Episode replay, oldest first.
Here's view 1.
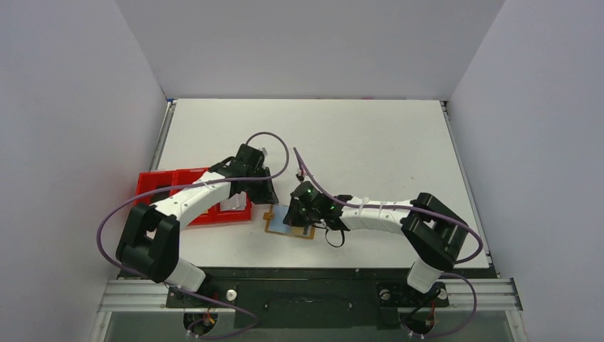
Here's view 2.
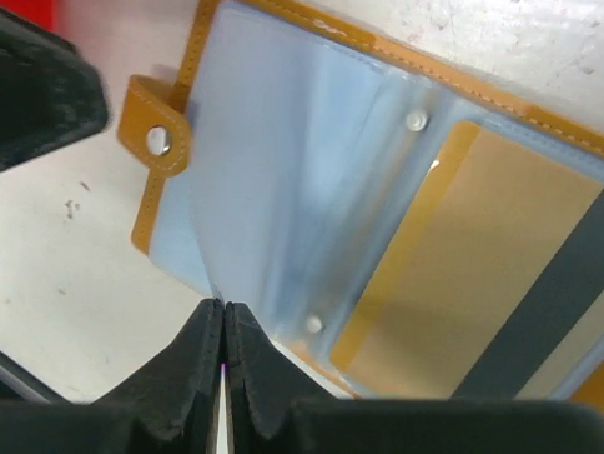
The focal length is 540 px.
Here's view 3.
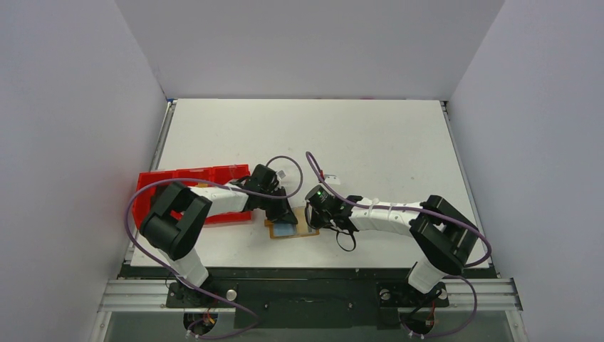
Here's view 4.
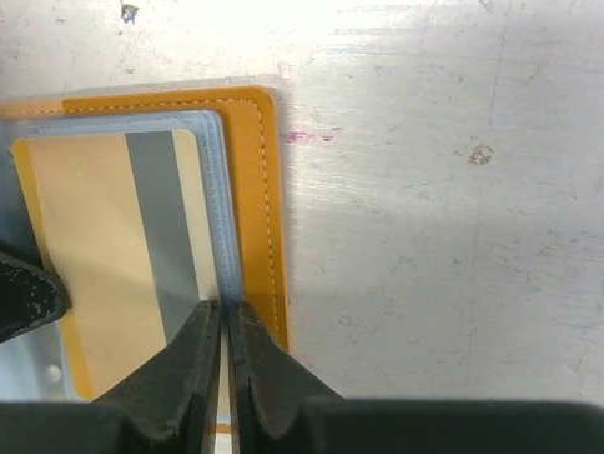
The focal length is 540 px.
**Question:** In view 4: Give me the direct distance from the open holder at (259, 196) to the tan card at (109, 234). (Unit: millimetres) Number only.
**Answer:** 45

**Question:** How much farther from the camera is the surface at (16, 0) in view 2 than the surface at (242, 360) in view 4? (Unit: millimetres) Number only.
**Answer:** 91

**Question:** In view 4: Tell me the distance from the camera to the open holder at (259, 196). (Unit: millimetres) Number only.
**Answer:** 143

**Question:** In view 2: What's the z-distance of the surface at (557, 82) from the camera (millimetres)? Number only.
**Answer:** 137

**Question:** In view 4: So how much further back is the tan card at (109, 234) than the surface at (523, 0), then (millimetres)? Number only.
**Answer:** 28

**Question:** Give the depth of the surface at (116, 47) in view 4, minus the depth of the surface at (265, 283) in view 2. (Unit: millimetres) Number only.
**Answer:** -46

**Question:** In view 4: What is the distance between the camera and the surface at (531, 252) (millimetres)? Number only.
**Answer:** 138

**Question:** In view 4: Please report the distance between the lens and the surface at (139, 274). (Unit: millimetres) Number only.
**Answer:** 153

